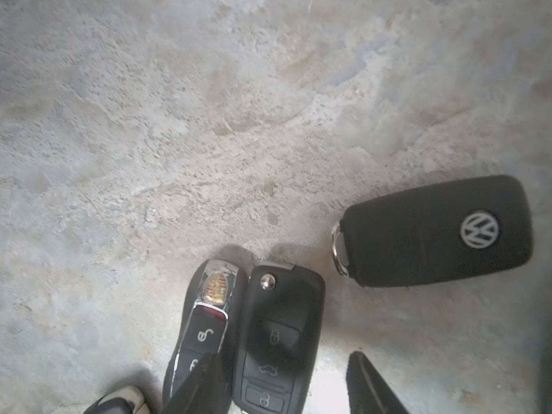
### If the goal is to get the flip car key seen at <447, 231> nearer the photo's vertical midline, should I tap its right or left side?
right

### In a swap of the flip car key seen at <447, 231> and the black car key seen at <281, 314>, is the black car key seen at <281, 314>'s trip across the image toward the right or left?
right

